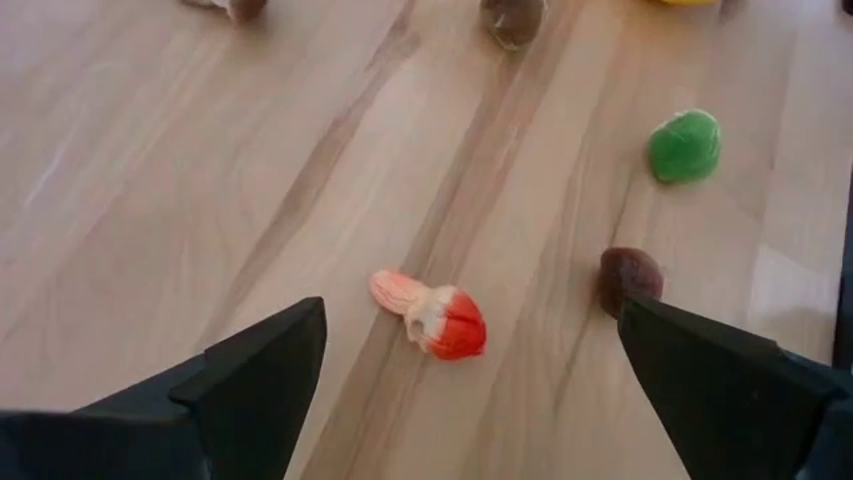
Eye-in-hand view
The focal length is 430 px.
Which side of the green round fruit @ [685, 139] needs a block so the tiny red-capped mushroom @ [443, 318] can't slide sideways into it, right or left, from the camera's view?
Left.

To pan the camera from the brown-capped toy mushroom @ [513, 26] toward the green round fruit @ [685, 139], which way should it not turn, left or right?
Left.

